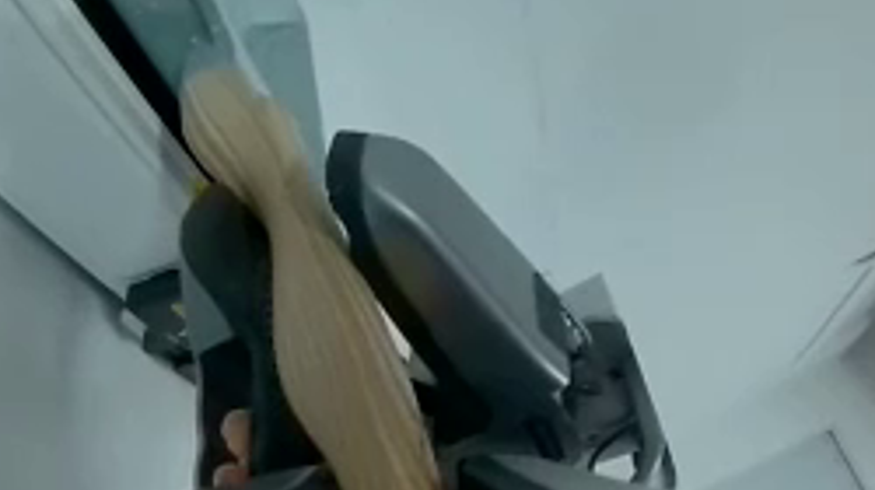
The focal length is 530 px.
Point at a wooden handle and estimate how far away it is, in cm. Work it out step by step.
Location: (341, 369)
Edges: (293, 402), (403, 367)
Apparent size = √((403 − 293)² + (402 − 367)²) = 115 px
Real size ≈ 2.1 cm
Distance = focal length × real size ÷ apparent size = 530 × 2.1 ÷ 115 = 9.7 cm
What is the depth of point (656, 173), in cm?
72.0
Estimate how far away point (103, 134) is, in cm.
16.6
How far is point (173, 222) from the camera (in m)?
0.200
